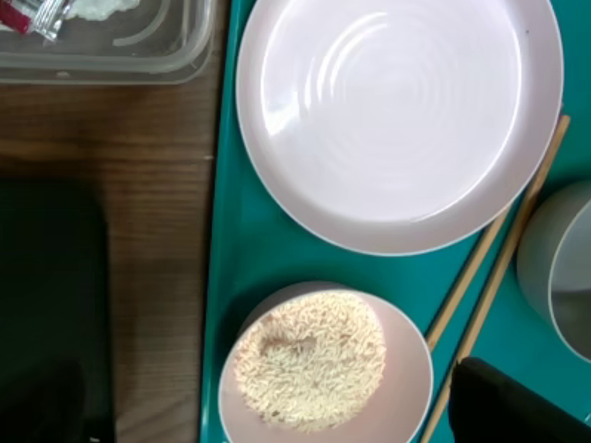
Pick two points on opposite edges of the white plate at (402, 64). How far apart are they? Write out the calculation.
Physical size ≈ 18.5 cm
Edge pixels: (237, 96), (560, 96)
Size in pixels = 560 − 237 = 323 px
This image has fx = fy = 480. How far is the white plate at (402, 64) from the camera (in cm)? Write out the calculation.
Distance from the camera = focal length × physical size ÷ size in pixels = 480 × 18.5 ÷ 323 = 27.5 cm
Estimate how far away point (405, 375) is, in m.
0.286
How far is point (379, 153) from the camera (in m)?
0.282
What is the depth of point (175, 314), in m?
0.292
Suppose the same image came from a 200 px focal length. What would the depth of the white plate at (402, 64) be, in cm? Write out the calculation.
Distance from the camera = focal length × physical size ÷ size in pixels = 200 × 18.5 ÷ 323 = 11.5 cm
